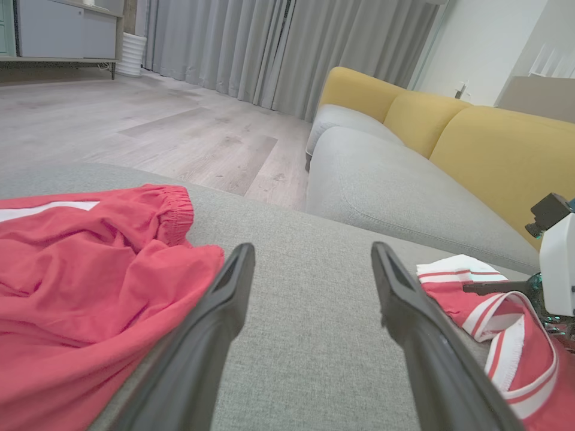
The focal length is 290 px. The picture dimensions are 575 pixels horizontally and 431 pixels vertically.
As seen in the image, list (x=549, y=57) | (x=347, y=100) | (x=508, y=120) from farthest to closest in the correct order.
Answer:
(x=347, y=100), (x=549, y=57), (x=508, y=120)

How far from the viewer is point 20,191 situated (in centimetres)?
29.1

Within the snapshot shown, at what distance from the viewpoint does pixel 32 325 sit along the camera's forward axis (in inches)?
5.81

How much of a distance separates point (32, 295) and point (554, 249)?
387 millimetres

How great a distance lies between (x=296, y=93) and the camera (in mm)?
3446

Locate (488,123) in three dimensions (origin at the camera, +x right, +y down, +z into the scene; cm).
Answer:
(84.2, -38.9, 116.5)

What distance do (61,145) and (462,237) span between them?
1.48 m

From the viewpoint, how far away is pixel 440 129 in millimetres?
1553

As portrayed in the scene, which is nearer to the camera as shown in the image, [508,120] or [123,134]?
[508,120]

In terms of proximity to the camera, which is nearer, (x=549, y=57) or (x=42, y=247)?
(x=42, y=247)

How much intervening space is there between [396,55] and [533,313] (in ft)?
11.86

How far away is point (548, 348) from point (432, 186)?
648 mm

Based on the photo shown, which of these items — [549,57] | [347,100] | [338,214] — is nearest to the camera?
[338,214]

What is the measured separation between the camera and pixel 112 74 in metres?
2.52

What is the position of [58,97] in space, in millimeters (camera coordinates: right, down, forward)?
(-1315, -677, 1758)

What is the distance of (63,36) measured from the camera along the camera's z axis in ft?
6.22

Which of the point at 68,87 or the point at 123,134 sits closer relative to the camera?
the point at 123,134

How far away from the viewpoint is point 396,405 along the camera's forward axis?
0.18 metres

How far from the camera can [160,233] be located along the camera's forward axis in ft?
0.73

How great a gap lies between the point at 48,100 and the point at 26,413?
6.774 feet

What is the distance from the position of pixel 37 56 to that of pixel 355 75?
2.22 meters

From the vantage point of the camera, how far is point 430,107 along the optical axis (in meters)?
1.72

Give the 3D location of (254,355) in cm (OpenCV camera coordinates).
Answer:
(-2.1, 9.1, 18.6)
